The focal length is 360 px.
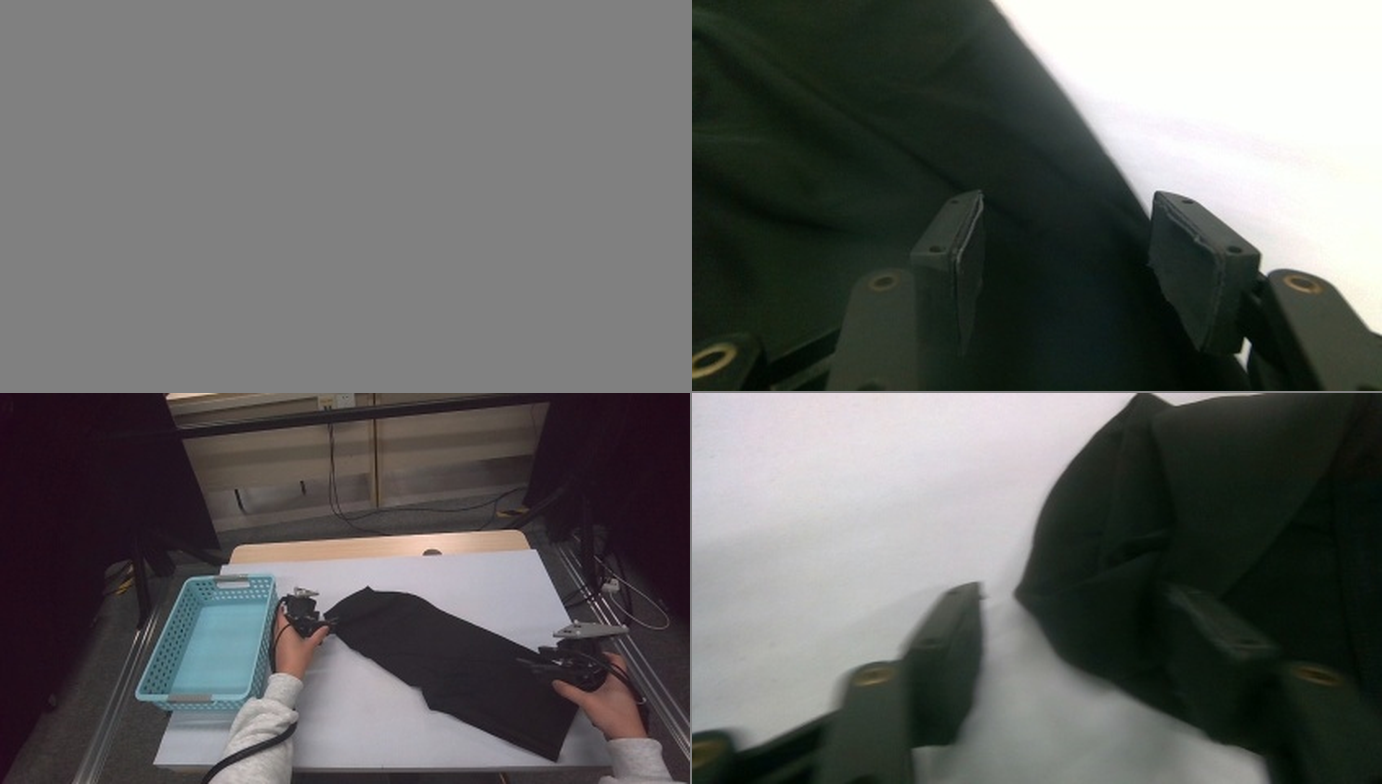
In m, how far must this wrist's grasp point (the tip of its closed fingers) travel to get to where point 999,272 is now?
0.038

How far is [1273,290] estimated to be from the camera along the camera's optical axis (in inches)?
2.47

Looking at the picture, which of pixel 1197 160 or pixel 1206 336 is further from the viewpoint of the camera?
pixel 1197 160

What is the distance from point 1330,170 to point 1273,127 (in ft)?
0.093

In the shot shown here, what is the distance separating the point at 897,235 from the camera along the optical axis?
0.468ft

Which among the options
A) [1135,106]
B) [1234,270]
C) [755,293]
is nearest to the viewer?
[1234,270]

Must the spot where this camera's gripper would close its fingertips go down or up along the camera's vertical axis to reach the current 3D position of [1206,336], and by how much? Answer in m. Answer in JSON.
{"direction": "down", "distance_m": 0.023}

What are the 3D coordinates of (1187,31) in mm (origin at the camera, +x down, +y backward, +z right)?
(-88, -190, 82)

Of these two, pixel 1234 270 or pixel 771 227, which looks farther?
pixel 771 227

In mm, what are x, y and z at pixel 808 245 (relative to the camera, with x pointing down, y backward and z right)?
(20, -141, -92)

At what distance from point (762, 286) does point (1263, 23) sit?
0.263m

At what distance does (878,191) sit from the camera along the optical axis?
0.513 ft

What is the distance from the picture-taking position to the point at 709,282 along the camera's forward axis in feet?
0.429

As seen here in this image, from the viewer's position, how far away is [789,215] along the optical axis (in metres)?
0.149

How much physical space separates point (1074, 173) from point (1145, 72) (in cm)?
7.0

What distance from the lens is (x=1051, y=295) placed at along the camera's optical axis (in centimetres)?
12.5

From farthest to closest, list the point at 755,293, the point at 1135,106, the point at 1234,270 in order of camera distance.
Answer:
1. the point at 1135,106
2. the point at 755,293
3. the point at 1234,270

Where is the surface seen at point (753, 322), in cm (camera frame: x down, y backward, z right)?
(4.3, -12.0, -9.7)

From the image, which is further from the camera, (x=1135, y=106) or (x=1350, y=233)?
(x=1135, y=106)

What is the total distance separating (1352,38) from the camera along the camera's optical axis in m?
0.180

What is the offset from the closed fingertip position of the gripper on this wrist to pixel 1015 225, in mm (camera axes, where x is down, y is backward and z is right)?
(6, -33, -18)

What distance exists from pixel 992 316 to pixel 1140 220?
6.7cm

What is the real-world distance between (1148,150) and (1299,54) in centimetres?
9.9

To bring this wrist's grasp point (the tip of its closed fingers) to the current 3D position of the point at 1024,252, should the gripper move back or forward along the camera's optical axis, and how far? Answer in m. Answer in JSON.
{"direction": "forward", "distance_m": 0.026}

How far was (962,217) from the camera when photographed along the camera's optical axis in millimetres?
84

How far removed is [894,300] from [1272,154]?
16.2 centimetres

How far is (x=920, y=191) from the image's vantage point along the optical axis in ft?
0.510
